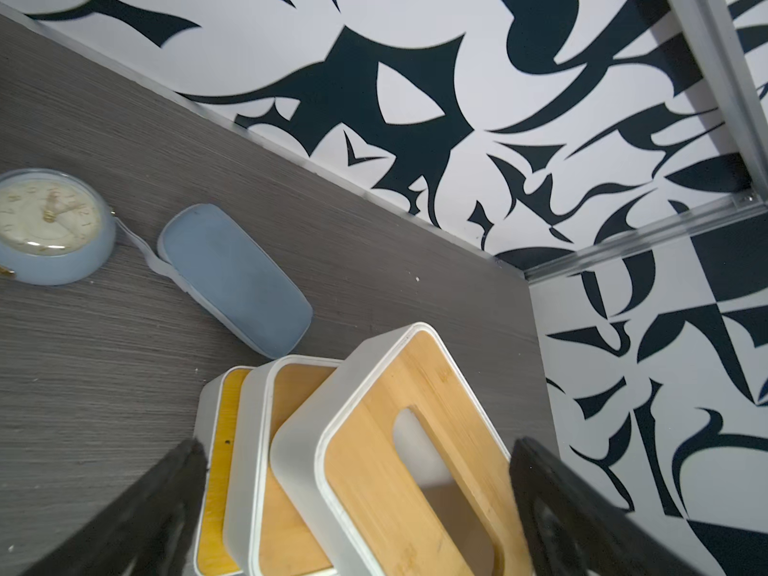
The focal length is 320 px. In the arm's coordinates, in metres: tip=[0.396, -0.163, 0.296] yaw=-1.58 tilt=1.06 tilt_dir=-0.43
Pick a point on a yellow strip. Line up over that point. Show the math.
Yellow strip: pixel (214, 500)
Going straight down, the gripper lands at: (178, 449)
Gap right in the image ≈ 0.013 m
Gap up in the image ≈ -0.029 m
Image right, in the arm's axes = (cos(yaw), sin(yaw)) = (cos(-1.58), sin(-1.58)) = (-0.009, -1.000)
Image up, in the arm's axes = (-sin(yaw), cos(yaw)) = (1.000, -0.009)
Move = gap right * image right + gap up * image up = 0.013 * (-0.009, -1.000) + (-0.029) * (1.000, -0.009) = (-0.029, -0.013) m
Goal = tip + move = (0.396, -0.163) + (-0.029, -0.013) = (0.367, -0.176) m
Length of the move = sqrt((-0.029)^2 + (-0.013)^2) = 0.032 m
Lined up before the move (within 0.02 m)? 0.032 >= 0.02, so no
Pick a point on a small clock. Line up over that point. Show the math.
Small clock: pixel (38, 222)
Going straight down, the gripper lands at: (178, 449)
Gap right in the image ≈ -0.138 m
Gap up in the image ≈ 0.147 m
Image right, in the arm's axes = (cos(yaw), sin(yaw)) = (cos(-1.58), sin(-1.58)) = (-0.009, -1.000)
Image up, in the arm's axes = (-sin(yaw), cos(yaw)) = (1.000, -0.009)
Move = gap right * image right + gap up * image up = -0.138 * (-0.009, -1.000) + 0.147 * (1.000, -0.009) = (0.148, 0.137) m
Goal = tip + move = (0.396, -0.163) + (0.148, 0.137) = (0.544, -0.026) m
Length of the move = sqrt(0.148^2 + 0.137^2) = 0.202 m
Lined up before the move (within 0.02 m)? 0.202 >= 0.02, so no
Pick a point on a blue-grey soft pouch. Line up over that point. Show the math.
Blue-grey soft pouch: pixel (211, 257)
Going straight down, the gripper lands at: (178, 449)
Gap right in the image ≈ -0.013 m (measured in the arm's xy plane; from this camera angle, the point appears right of the landing spot)
Gap up in the image ≈ 0.165 m
Image right, in the arm's axes = (cos(yaw), sin(yaw)) = (cos(-1.58), sin(-1.58)) = (-0.009, -1.000)
Image up, in the arm's axes = (-sin(yaw), cos(yaw)) = (1.000, -0.009)
Move = gap right * image right + gap up * image up = -0.013 * (-0.009, -1.000) + 0.165 * (1.000, -0.009) = (0.165, 0.012) m
Goal = tip + move = (0.396, -0.163) + (0.165, 0.012) = (0.561, -0.151) m
Length of the move = sqrt(0.165^2 + 0.012^2) = 0.165 m
Lined up before the move (within 0.02 m)? 0.165 >= 0.02, so no
